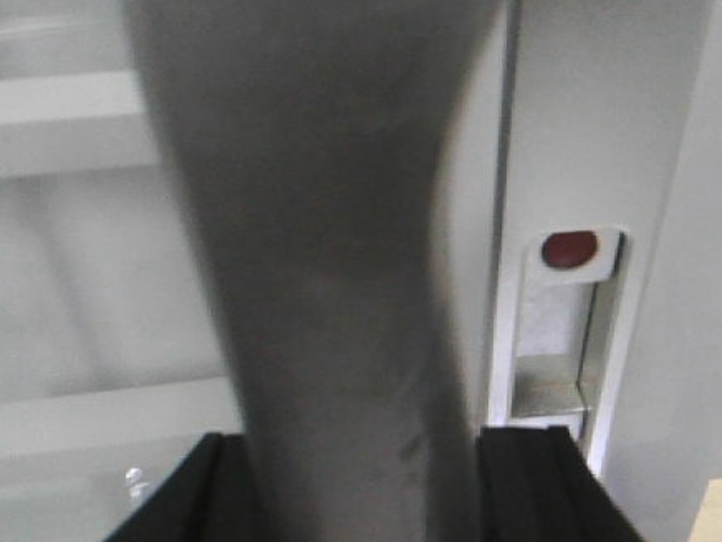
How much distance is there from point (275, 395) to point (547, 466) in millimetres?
37

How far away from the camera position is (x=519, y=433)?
3.88 inches

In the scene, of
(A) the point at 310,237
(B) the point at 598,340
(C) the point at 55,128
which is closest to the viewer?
(A) the point at 310,237

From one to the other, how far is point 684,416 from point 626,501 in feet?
0.12

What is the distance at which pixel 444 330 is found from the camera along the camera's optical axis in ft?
0.24

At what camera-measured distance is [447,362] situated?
3.00 inches

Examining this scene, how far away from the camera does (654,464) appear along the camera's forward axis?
24.5 centimetres

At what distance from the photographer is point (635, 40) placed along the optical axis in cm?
19.5

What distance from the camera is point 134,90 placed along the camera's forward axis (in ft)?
0.59

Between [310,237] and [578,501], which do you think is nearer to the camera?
[310,237]

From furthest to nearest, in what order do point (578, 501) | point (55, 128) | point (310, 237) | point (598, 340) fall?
point (598, 340) → point (55, 128) → point (578, 501) → point (310, 237)

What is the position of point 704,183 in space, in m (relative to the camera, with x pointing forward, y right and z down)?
(0.196, 0.083, -0.021)

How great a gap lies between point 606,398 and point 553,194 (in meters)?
0.06

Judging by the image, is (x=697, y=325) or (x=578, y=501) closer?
(x=578, y=501)

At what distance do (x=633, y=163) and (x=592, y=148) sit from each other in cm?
1.1

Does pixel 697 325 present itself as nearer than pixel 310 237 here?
No

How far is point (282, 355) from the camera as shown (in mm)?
69

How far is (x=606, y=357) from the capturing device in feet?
0.74

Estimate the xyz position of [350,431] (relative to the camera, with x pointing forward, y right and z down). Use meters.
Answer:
(0.074, -0.001, 0.015)

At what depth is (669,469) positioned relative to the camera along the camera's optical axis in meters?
0.25

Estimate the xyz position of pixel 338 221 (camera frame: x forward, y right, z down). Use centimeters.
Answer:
(6.1, -0.2, -0.4)

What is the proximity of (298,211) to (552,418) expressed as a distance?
195 mm

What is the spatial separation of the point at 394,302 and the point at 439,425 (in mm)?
17
